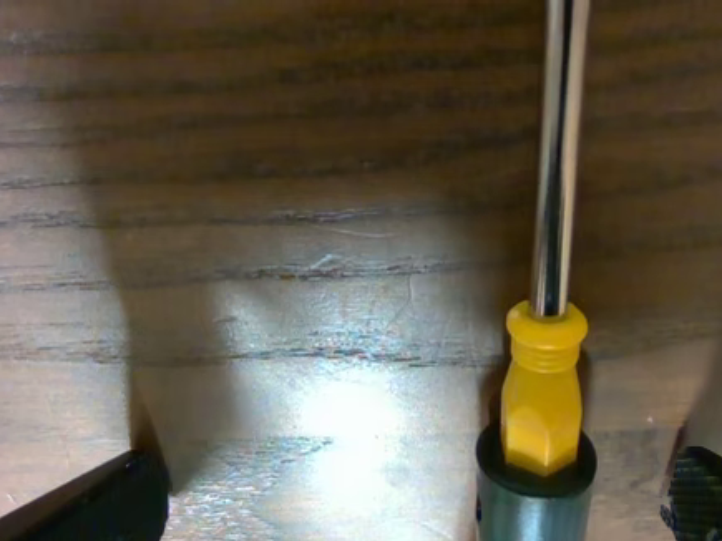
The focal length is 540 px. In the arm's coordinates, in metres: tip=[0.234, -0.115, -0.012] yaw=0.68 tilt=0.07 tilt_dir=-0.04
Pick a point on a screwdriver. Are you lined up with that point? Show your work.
Screwdriver: at (535, 450)
Spot straight below the gripper: (404, 477)
Offset right in the picture ≈ 0.019 m
Offset up in the picture ≈ 0.020 m
Picture right, in the arm's axes = (cos(yaw), sin(yaw)) = (cos(0.68), sin(0.68)) = (0.778, 0.629)
Picture up, in the arm's axes = (-sin(yaw), cos(yaw)) = (-0.629, 0.778)
Move = offset right * picture right + offset up * picture up = 0.019 * (0.778, 0.629) + 0.020 * (-0.629, 0.778) = (0.002, 0.028) m
Goal = tip + move = (0.234, -0.115) + (0.002, 0.028) = (0.236, -0.087) m
Length of the move = sqrt(0.002^2 + 0.028^2) = 0.028 m
Lined up (within 0.02 m)? 0.028 >= 0.02, so no
